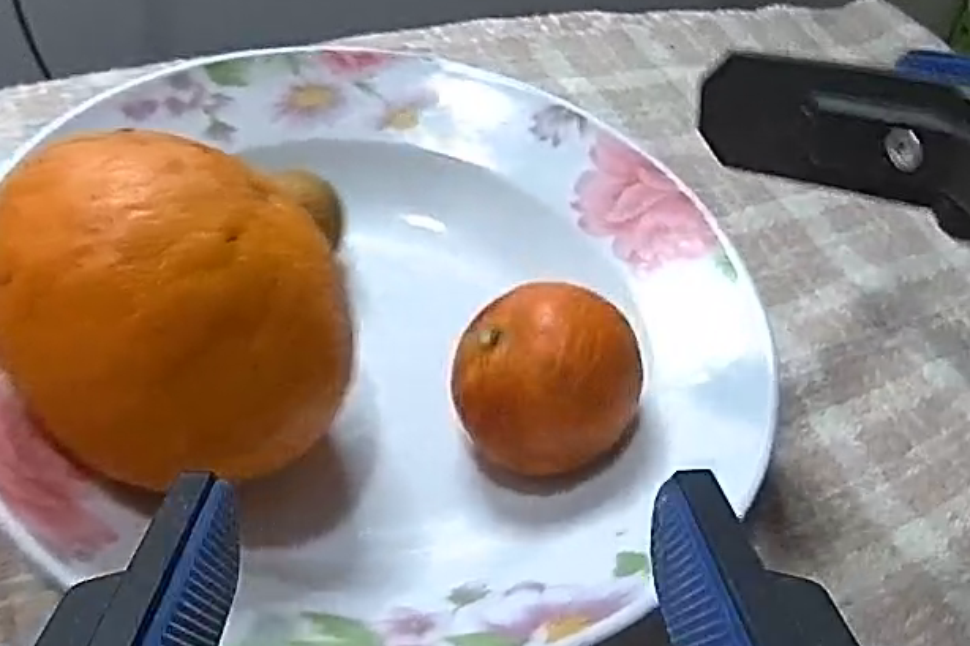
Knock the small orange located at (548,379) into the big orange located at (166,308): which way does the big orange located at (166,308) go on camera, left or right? left
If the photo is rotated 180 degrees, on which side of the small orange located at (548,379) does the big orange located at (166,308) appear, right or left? right
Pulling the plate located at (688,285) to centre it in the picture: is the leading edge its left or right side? left
